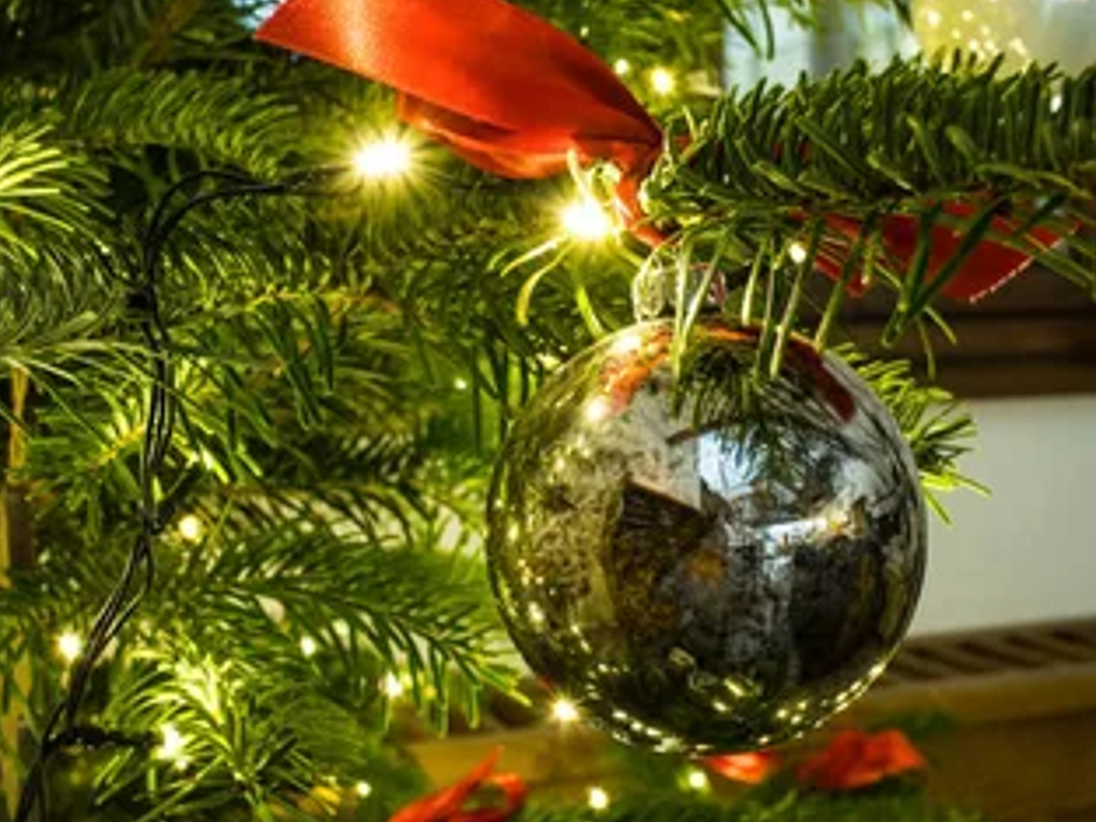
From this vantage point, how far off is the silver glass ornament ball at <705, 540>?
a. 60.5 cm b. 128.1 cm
a
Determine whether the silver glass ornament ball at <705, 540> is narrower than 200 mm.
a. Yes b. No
a
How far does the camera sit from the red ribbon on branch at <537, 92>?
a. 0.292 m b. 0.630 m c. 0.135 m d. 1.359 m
b
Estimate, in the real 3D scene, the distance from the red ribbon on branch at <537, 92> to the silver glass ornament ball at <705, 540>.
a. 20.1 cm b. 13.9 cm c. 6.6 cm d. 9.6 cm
d
